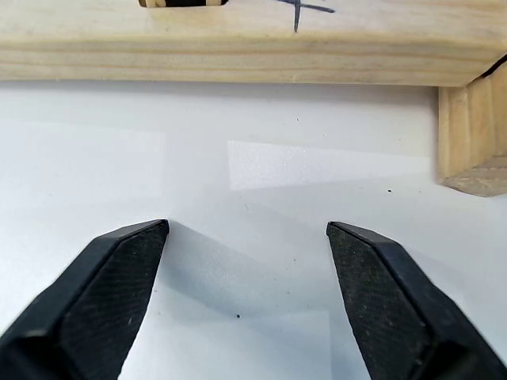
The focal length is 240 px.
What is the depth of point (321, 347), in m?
0.096
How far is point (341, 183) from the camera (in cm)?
10.4
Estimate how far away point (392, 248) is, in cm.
6.7
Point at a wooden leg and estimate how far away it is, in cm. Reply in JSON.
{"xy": [472, 124], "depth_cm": 8.3}
